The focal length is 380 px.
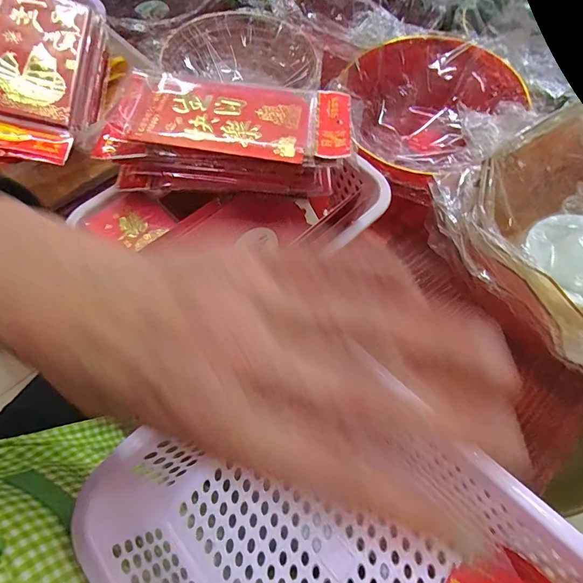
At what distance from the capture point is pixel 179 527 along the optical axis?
334mm

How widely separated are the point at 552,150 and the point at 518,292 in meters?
0.21

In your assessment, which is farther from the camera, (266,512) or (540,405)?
(540,405)

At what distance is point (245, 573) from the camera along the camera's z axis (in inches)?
12.47

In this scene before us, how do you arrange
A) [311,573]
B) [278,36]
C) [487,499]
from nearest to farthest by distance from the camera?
[487,499] → [311,573] → [278,36]

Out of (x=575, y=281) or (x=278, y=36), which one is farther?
(x=278, y=36)

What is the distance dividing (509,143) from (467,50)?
204 mm

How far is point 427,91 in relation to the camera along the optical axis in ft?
1.72

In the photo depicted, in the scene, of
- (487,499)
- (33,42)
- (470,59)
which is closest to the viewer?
(487,499)

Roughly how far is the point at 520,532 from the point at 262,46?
0.68m

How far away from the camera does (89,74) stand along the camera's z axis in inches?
18.05

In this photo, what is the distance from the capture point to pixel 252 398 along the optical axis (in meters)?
0.10

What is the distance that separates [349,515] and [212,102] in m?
0.41

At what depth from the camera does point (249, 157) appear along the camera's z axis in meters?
0.34

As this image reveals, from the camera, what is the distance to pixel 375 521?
0.32 metres

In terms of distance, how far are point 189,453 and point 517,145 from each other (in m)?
0.45

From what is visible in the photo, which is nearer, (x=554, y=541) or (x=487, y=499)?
(x=554, y=541)

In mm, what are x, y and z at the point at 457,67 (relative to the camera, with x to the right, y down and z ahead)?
(226, -305, 514)

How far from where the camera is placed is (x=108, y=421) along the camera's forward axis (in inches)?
17.80

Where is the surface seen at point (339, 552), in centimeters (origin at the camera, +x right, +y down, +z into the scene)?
(4.1, 22.0, 31.8)

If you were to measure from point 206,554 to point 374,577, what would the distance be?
0.467 feet

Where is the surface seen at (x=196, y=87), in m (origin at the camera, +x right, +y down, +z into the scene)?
(-0.096, -0.207, 0.383)

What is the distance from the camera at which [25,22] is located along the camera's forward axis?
1.378 ft
